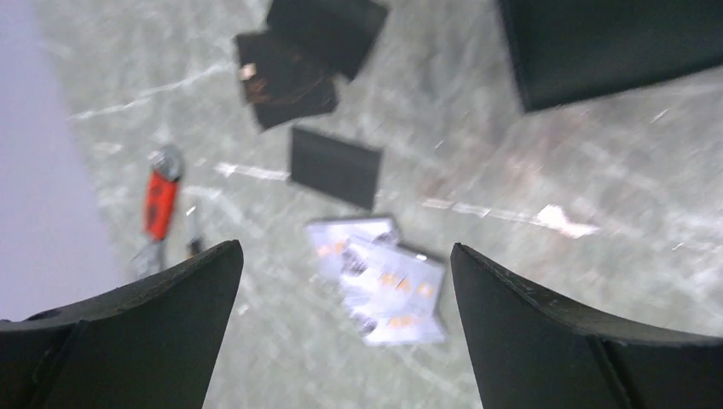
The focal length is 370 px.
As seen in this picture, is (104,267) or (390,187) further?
(104,267)

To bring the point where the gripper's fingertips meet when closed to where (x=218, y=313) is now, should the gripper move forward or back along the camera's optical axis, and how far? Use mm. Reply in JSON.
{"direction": "back", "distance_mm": 24}

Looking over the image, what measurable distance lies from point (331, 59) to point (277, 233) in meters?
0.178

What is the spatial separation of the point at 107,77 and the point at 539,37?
438 mm

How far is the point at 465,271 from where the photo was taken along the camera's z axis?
0.131 metres

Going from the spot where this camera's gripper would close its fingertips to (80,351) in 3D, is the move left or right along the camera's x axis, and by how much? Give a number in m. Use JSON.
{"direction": "left", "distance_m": 0.043}

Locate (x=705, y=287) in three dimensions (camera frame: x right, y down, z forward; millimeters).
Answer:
(194, 45, 204)

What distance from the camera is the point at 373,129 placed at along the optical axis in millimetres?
270

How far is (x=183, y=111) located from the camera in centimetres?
36.4

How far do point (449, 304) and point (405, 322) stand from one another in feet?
0.154

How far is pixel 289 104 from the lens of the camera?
29.3cm

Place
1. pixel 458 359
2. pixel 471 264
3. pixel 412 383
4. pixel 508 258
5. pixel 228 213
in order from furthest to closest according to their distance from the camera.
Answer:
pixel 228 213, pixel 412 383, pixel 458 359, pixel 508 258, pixel 471 264

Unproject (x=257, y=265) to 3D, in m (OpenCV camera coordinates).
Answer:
(-0.112, 0.063, 0.397)

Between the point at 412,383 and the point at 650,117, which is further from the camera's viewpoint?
the point at 412,383

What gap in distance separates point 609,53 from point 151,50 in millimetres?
379

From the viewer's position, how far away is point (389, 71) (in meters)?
0.248

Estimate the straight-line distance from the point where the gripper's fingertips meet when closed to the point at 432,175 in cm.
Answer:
13.0

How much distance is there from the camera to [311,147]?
30.3 centimetres

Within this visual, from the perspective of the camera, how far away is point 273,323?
1.384ft

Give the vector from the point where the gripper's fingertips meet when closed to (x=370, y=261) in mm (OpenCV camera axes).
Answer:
(14, 28, 158)

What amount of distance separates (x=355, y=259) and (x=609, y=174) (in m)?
0.191

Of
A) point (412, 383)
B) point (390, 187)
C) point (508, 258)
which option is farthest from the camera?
point (412, 383)

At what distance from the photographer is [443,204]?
0.264m

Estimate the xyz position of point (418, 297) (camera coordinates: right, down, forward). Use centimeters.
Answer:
(4.6, 7.3, 29.5)

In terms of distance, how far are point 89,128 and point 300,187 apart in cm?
33.4

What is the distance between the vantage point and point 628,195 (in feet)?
0.676
